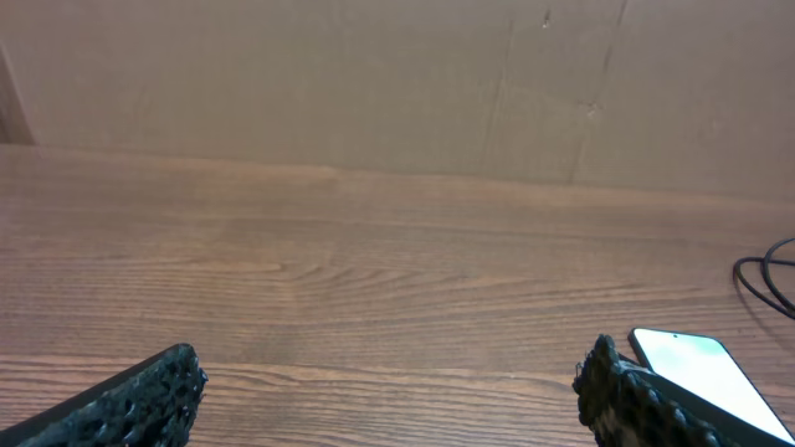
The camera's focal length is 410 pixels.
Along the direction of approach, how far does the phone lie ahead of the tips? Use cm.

17.2

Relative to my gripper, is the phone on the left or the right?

right

